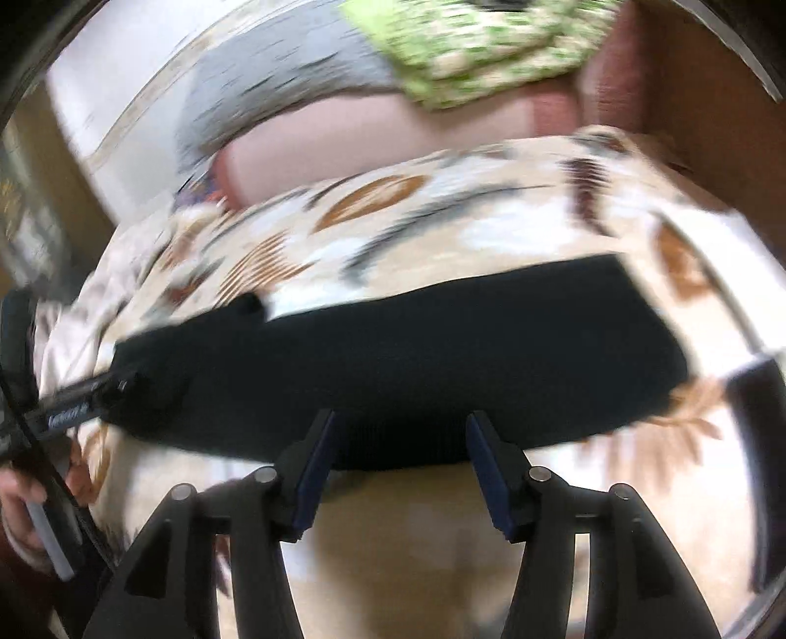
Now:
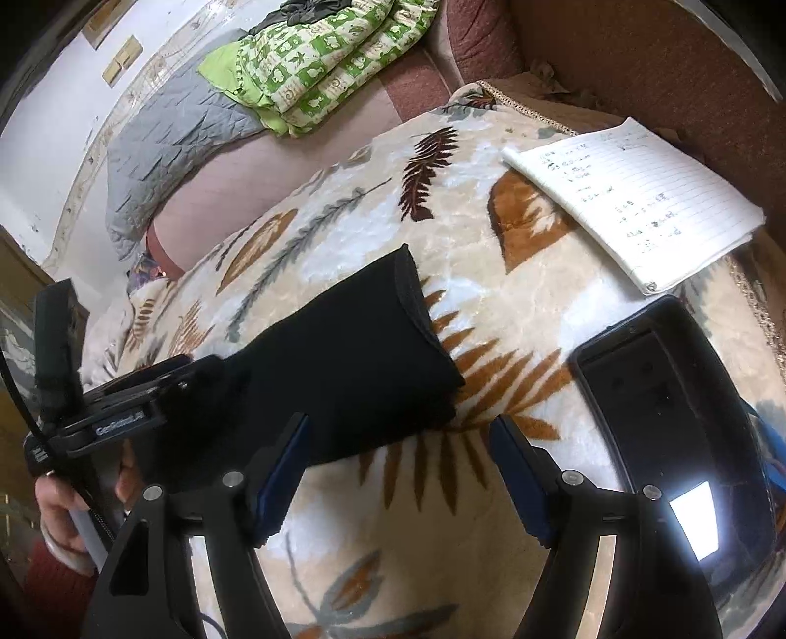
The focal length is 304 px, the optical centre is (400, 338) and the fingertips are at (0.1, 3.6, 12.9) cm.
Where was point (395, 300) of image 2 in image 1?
[627, 298]
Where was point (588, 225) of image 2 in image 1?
[731, 291]
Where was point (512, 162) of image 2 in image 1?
[667, 217]
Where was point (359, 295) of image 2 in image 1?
[576, 282]
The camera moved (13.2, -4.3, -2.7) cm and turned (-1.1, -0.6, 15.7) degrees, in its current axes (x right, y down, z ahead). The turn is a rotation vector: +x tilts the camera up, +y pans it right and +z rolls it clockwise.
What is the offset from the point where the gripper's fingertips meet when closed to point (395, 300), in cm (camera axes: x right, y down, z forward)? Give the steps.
Same point in image 1: (627, 298)
Lens distortion: too large to triangulate
Depth by eye ≈ 16.4 cm
Right of the camera = (x - centre x) * depth / focal length = (395 - 400) * 16.4 / 304 = -0.3 cm
Down from the camera = (y - centre y) * depth / focal length = (300 - 338) * 16.4 / 304 = -2.0 cm
Offset = (right, down, depth) - fingertips = (-0.3, -2.0, 16.4) - (0.1, 3.6, 12.9) = (-0.4, -5.6, 3.5) cm
Would closing now pinch that exact spot? no
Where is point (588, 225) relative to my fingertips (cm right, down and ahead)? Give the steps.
Same point in image 1: (731, 291)
Lens distortion: too large to triangulate
Depth by eye ≈ 15.0 cm
Right of the camera ≈ 11.5 cm
Down from the camera ≈ -6.9 cm
Offset = (right, down, depth) - fingertips = (11.5, -6.9, 15.0) - (0.1, 3.6, 12.9) = (11.4, -10.5, 2.1) cm
Would closing now pinch that exact spot? no
